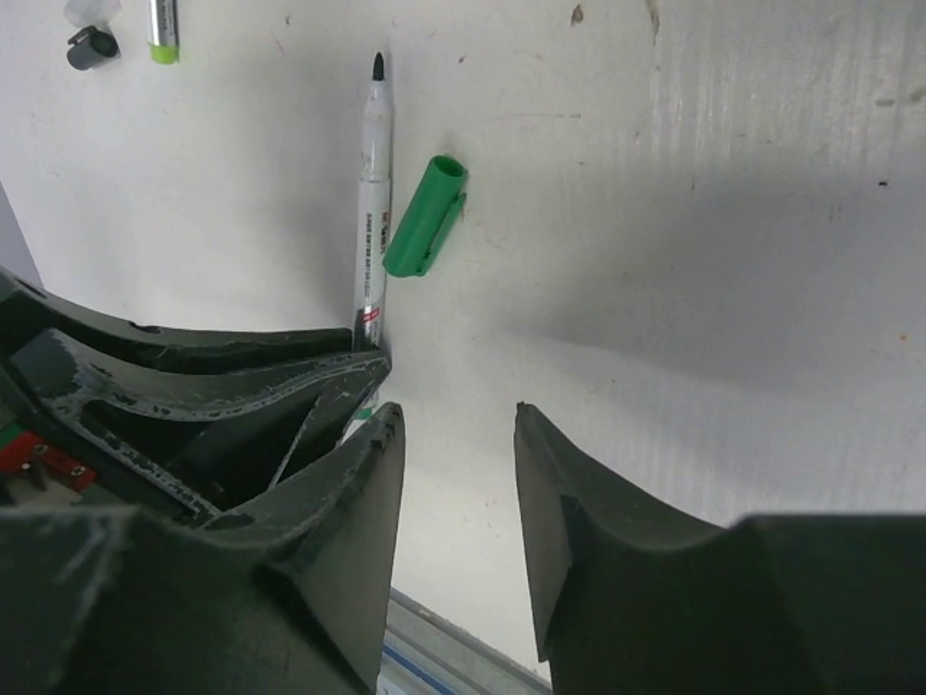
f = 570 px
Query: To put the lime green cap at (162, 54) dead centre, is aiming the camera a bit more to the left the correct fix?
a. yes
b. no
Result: a
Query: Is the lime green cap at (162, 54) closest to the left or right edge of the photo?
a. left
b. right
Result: a
